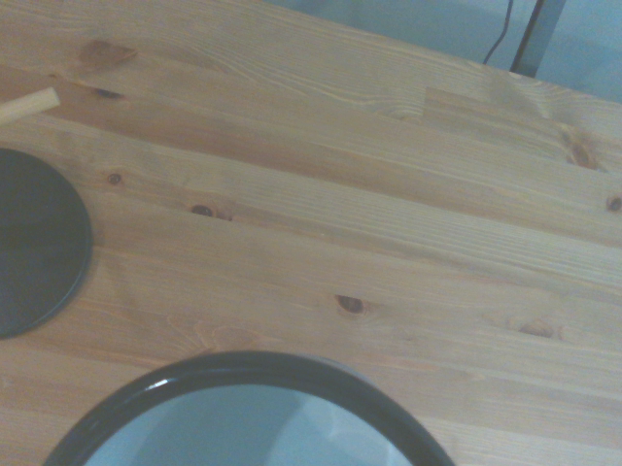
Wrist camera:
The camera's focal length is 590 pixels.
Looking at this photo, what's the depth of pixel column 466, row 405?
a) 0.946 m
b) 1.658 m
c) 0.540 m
c) 0.540 m
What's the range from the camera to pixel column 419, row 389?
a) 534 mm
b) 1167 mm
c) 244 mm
a) 534 mm
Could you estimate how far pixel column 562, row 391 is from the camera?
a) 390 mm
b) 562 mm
b) 562 mm
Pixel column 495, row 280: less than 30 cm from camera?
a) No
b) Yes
a) No
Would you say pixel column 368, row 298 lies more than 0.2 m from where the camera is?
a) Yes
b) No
a) Yes
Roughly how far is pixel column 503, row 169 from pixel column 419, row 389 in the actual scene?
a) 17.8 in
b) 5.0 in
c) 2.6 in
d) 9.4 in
d) 9.4 in
